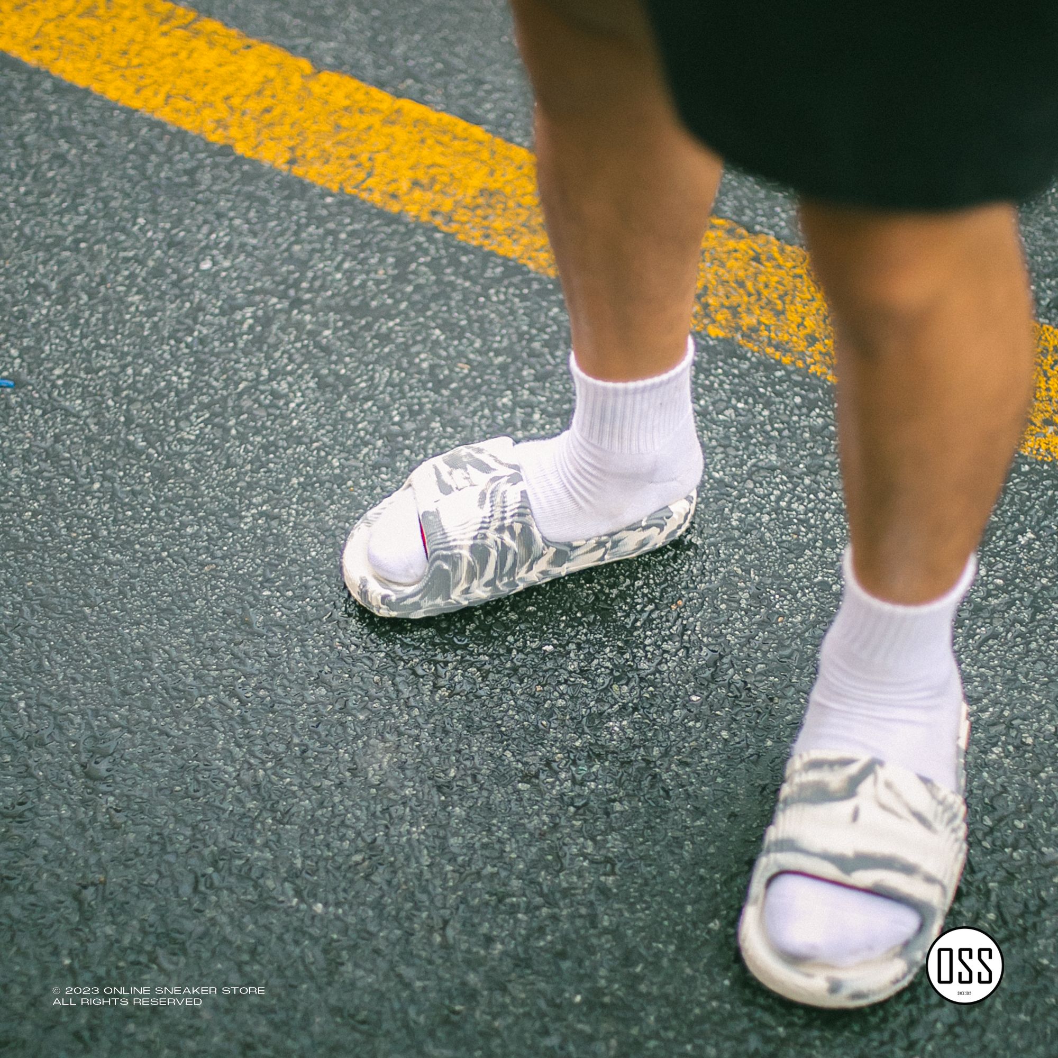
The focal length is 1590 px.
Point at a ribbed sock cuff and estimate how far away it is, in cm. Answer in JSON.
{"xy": [896, 622], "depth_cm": 92.7}
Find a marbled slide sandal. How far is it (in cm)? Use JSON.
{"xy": [488, 535], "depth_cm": 114.6}
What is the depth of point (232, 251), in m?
1.426
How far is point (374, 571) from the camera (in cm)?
116.7
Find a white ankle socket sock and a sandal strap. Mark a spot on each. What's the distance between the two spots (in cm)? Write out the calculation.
White ankle socket sock: at (887, 723), depth ≈ 98.7 cm
Sandal strap: at (867, 835), depth ≈ 97.3 cm
Offset across the image ≈ 6.8 cm
Depth offset = 98.7 - 97.3 = 1.4 cm
Distance = √(offset across the image² + depth offset²) = √(6.8² + 1.4²) = 6.9 cm
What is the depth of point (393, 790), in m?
1.096
